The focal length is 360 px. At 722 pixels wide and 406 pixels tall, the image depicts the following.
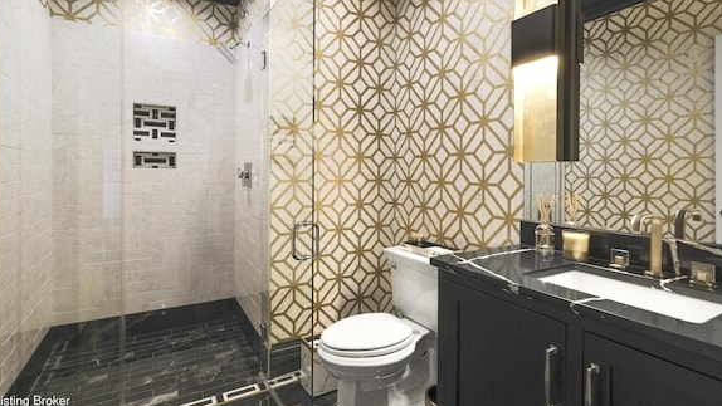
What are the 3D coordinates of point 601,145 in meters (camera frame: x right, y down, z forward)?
(0.96, -0.23, 1.43)

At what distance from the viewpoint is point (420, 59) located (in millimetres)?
2285

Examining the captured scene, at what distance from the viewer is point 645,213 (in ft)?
4.29

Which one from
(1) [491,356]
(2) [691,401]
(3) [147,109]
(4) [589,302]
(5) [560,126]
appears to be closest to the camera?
(2) [691,401]

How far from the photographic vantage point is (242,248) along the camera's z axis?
209 cm

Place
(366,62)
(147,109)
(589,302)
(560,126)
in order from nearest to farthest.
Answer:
(589,302), (560,126), (147,109), (366,62)

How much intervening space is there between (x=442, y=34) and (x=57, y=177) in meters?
2.18

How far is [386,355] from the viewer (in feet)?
5.30

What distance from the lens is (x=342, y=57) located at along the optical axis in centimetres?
231

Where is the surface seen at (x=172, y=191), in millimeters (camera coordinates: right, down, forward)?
(-1129, -69, 2106)

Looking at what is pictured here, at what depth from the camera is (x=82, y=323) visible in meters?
1.74

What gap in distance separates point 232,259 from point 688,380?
6.70 ft

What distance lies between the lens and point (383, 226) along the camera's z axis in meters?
2.54

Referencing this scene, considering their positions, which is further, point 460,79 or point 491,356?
point 460,79

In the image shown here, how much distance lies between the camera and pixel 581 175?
150 centimetres

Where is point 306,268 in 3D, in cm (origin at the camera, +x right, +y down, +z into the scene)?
(-27, 32, 176)

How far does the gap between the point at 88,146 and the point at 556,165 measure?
7.32 ft

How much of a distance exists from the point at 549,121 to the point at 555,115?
4cm

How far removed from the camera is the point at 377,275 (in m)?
2.54

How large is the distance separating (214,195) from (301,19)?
1136 mm

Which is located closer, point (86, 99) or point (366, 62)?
point (86, 99)

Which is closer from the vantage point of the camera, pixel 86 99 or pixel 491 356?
pixel 491 356

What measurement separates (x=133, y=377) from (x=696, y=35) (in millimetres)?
2814
